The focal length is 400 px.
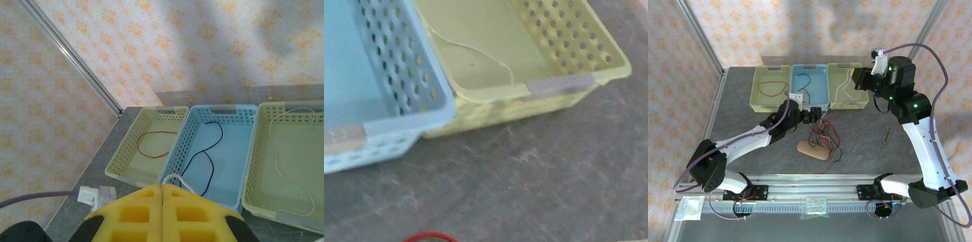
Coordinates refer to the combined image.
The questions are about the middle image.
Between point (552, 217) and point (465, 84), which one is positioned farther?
point (465, 84)

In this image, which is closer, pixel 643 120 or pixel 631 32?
pixel 643 120

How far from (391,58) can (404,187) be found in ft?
0.33

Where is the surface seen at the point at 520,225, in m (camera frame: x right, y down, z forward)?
(0.028, 0.087, 0.334)

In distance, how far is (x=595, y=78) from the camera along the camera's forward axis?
0.34 meters

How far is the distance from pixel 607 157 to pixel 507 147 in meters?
0.13

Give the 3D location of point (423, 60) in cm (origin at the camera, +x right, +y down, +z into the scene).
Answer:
(-4.3, -4.2, 26.8)

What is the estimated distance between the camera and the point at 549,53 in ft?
1.49

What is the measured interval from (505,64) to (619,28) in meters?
0.26

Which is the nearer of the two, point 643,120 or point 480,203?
point 480,203

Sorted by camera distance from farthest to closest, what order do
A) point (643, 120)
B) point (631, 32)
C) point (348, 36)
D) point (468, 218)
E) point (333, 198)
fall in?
point (631, 32) > point (643, 120) > point (348, 36) > point (468, 218) > point (333, 198)

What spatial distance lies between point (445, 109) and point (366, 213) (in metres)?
0.10

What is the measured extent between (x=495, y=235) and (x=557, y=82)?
13.1 centimetres

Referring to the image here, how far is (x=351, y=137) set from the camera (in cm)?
20.7

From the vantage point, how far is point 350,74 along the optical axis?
1.057 ft

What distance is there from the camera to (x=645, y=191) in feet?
1.43

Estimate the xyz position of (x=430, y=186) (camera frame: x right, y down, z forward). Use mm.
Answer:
(-44, 52, 312)

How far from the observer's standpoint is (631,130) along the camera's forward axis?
479 millimetres

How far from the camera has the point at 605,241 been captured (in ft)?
1.22

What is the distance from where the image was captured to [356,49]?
0.34 m

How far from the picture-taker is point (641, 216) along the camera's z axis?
0.41 m

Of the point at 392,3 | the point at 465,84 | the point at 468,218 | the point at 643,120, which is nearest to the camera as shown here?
the point at 392,3

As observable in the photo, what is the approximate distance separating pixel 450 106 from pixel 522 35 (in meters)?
0.24
